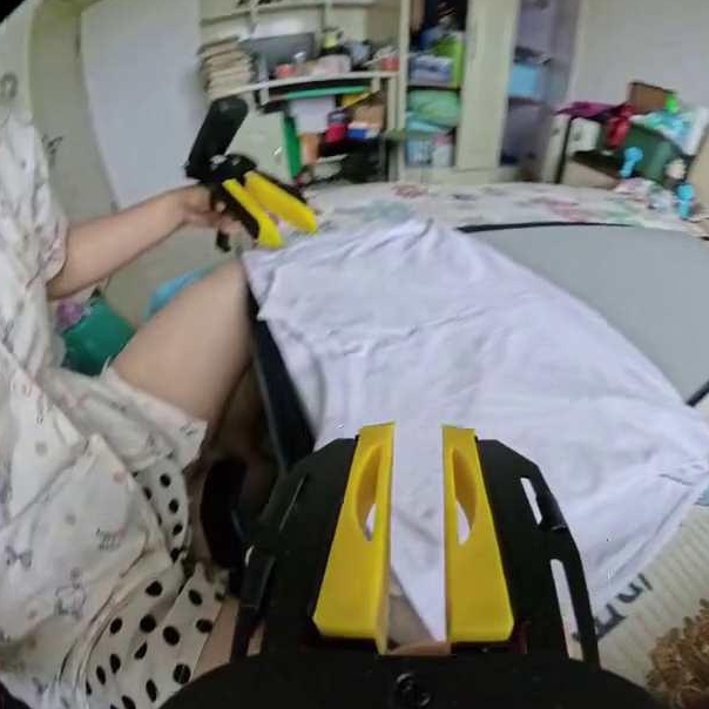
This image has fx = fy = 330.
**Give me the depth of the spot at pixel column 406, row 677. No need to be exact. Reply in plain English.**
The range from the camera to the spot at pixel column 406, row 677 is 0.03 metres.

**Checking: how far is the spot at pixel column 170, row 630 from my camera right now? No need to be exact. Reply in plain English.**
The range from the camera to the spot at pixel column 170, row 630 is 0.21 metres.

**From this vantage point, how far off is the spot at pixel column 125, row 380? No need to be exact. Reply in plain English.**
Measured from the camera, the spot at pixel column 125, row 380 is 0.50 metres away.

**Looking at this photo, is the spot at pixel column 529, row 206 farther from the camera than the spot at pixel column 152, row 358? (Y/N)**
Y

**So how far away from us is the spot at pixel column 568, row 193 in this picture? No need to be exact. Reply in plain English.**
The distance from the camera to the spot at pixel column 568, row 193 is 1.28 metres.

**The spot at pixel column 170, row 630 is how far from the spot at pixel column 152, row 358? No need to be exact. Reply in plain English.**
In the real scene, the spot at pixel column 152, row 358 and the spot at pixel column 170, row 630 are separated by 0.43 metres, point to point.

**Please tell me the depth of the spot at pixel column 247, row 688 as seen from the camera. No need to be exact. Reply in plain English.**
From the viewpoint of this photo, the spot at pixel column 247, row 688 is 0.04 metres away.

